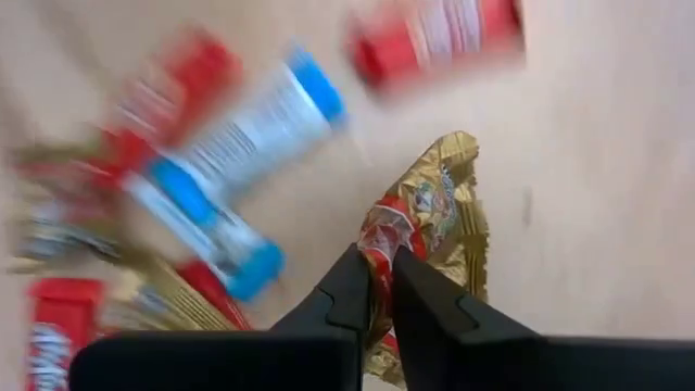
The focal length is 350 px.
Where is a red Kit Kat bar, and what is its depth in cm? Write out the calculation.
Position in the image: (66, 297)
Edge pixels: (31, 333), (95, 336)
Size in pixels = √((95 − 31)² + (336 − 333)²) = 64 px
True size ≈ 3.0 cm
Depth = focal length × true size ÷ size in pixels = 350 × 3.0 ÷ 64 = 16.4 cm
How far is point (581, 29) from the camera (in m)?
0.169
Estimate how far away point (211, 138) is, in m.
0.173
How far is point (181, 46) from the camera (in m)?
0.177
